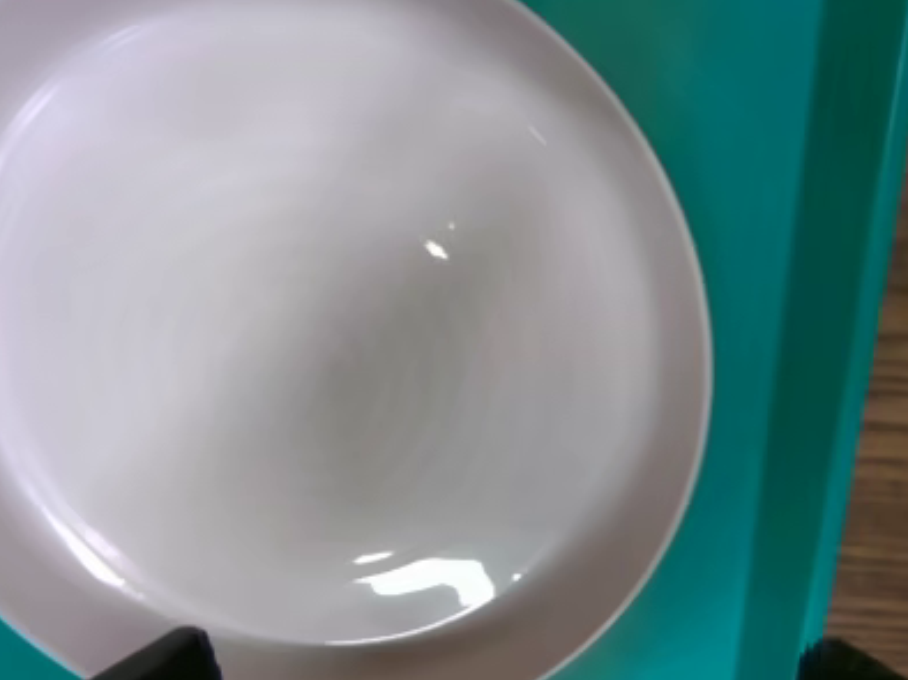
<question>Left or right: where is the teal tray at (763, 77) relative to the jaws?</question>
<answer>Confirmed: right.</answer>
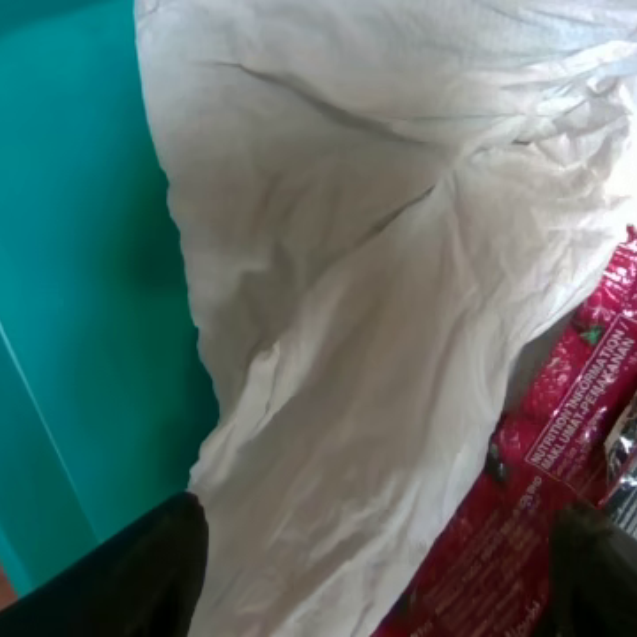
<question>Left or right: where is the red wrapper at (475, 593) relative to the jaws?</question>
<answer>Confirmed: right.</answer>
